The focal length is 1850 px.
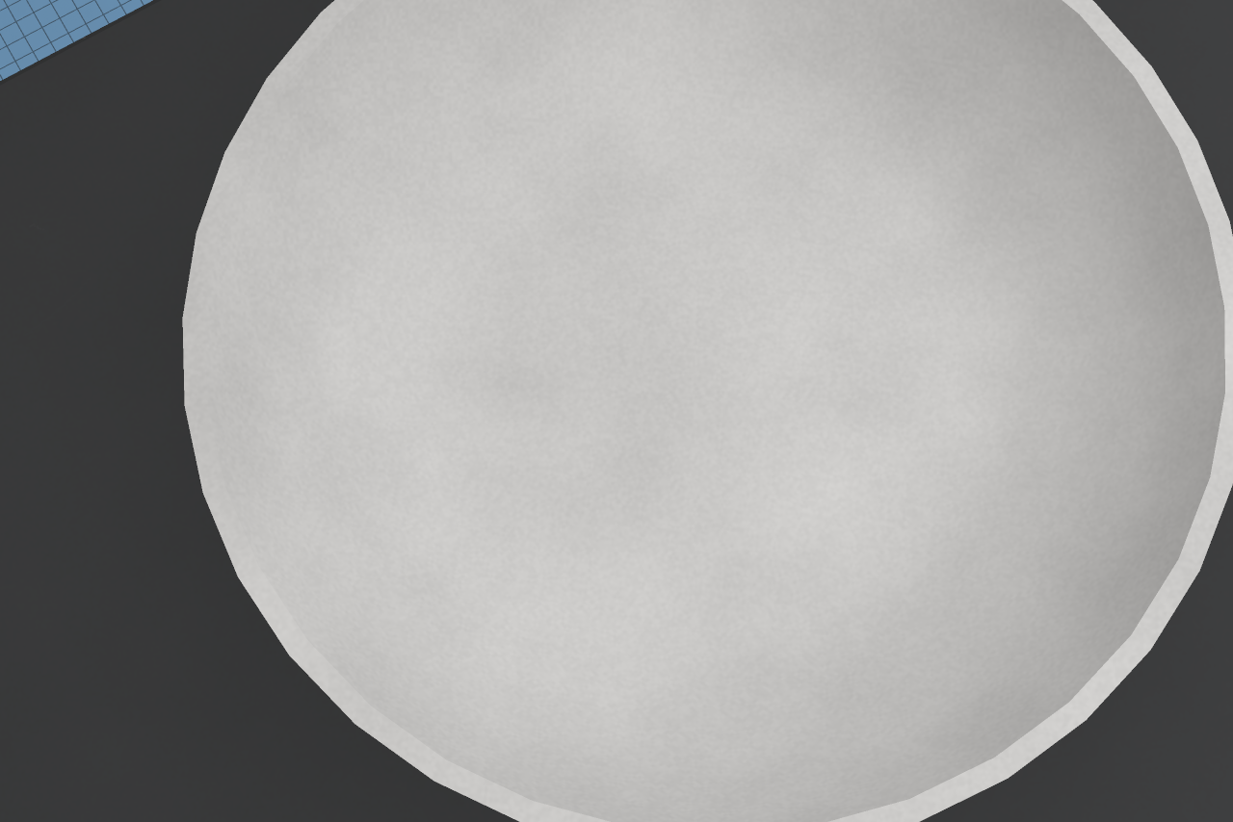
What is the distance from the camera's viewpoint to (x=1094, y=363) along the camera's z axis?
0.262 meters

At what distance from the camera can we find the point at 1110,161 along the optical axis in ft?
0.864

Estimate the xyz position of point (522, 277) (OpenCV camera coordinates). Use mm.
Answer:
(-14, -20, 277)

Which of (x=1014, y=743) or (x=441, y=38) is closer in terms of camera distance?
(x=1014, y=743)

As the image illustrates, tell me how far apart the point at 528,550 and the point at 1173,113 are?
0.358ft

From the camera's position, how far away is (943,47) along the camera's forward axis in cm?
27.4

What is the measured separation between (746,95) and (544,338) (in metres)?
0.049

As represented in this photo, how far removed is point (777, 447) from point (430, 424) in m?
0.051

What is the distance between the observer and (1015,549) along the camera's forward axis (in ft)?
0.844

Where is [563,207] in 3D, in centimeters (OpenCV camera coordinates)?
(-0.8, -3.1, 28.0)

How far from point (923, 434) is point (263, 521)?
9.5 centimetres

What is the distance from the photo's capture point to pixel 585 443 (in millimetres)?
269

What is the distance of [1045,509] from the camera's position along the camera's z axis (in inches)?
10.16

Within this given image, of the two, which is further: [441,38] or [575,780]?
[441,38]

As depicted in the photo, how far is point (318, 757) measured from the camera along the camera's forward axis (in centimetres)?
26.1

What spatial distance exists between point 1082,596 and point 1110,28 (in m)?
0.080

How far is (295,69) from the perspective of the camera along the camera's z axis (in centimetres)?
26.2

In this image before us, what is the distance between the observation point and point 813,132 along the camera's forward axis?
0.282 metres

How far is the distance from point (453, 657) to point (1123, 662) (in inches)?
3.46

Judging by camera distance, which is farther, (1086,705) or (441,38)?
(441,38)

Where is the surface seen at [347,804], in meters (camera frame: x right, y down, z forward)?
(-0.038, 0.055, 0.259)
